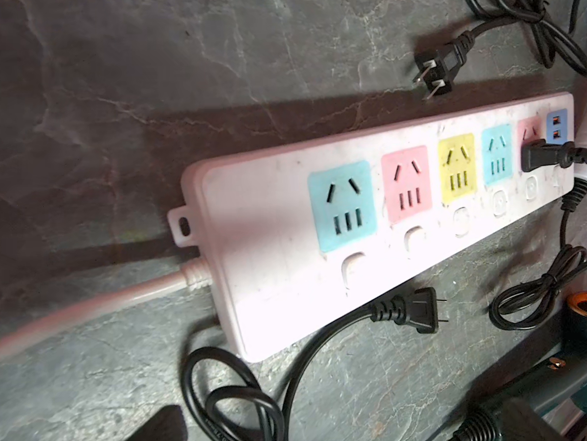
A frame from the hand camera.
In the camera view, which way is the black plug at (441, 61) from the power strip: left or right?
right
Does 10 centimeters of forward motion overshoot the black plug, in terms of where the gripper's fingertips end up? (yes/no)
No
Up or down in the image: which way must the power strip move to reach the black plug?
up
